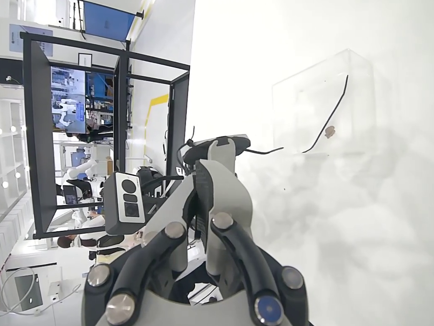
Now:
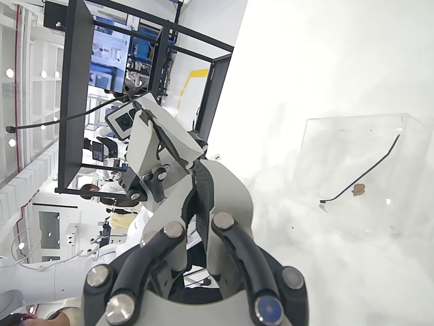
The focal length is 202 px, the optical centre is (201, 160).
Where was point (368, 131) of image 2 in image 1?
[322, 82]
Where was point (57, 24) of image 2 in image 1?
[7, 78]
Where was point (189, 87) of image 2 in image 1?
[152, 115]
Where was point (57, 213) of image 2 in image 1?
[35, 275]
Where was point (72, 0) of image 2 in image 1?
[26, 43]
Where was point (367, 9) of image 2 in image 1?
out of view
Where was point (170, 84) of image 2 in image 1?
[133, 116]
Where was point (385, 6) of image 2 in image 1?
out of view
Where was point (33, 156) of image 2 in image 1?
out of view
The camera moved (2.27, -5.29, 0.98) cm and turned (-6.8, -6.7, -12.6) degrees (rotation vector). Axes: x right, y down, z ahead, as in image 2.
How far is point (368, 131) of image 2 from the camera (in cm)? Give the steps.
In image 1: (322, 82)
Lens distortion: too large to triangulate
Estimated depth ≈ 19.3 cm
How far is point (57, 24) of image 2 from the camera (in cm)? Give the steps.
In image 1: (7, 78)
Lens distortion: too large to triangulate
Estimated depth ≈ 297.4 cm
